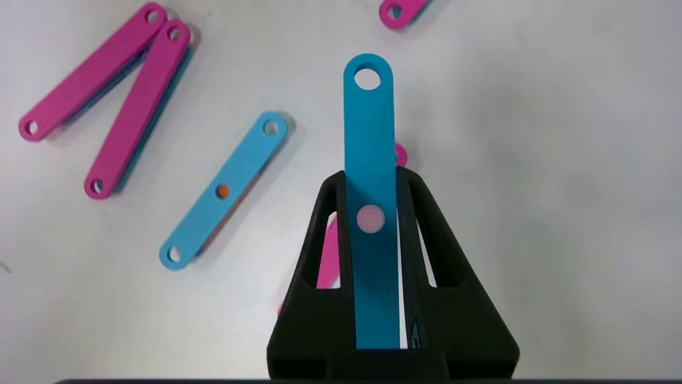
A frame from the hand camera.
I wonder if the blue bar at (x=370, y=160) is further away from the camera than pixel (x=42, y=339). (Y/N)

N.

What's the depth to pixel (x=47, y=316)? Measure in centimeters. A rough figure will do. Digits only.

24

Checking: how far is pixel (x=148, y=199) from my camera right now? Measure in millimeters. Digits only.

233

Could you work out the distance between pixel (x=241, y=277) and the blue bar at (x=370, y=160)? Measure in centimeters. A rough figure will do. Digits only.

14

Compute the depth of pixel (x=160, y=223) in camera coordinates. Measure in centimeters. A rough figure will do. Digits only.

23

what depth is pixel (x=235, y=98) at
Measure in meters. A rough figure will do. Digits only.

0.23

